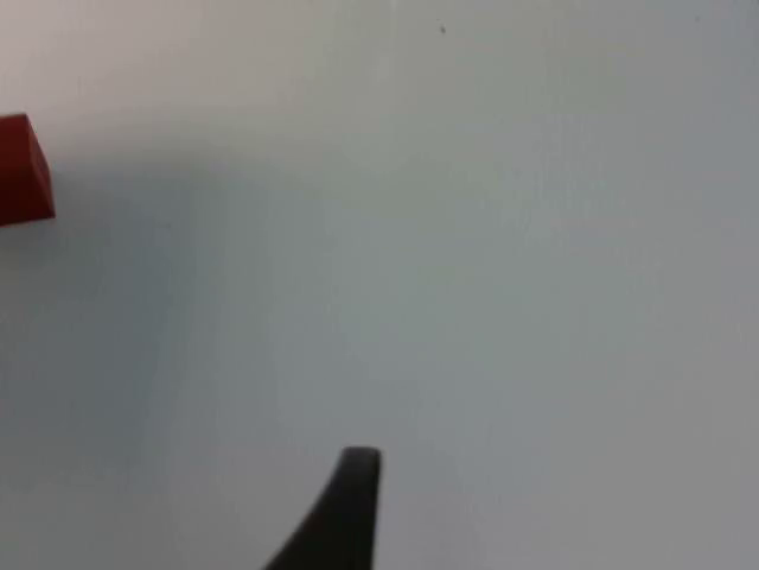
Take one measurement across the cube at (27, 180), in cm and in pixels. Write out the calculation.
True span ≈ 6.3 cm
Edges: (27, 116), (27, 221)
Apparent span = 221 - 116 = 105 px
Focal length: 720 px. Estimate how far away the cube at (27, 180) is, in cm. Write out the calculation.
Depth = focal length × true span / apparent span = 720 × 6.3 / 105 = 43.2 cm
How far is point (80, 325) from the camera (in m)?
0.413
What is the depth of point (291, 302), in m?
0.434
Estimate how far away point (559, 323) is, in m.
0.443
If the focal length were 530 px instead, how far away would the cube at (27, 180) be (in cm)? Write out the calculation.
Depth = focal length × true span / apparent span = 530 × 6.3 / 105 = 31.8 cm
